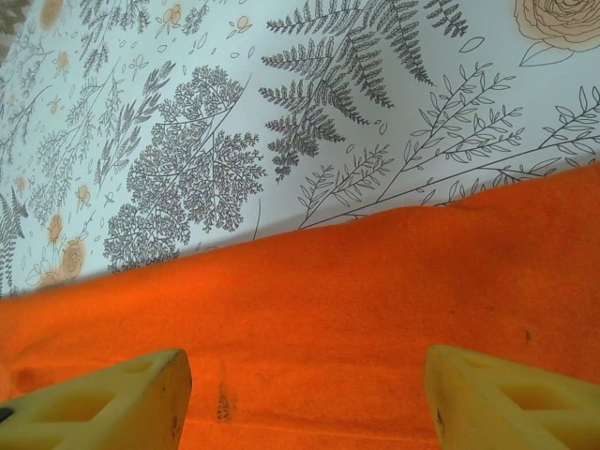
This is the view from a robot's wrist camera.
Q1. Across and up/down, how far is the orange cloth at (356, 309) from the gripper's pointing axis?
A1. right by 2.2cm / down by 2.7cm

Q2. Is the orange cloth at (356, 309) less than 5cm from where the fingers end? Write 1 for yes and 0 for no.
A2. 0

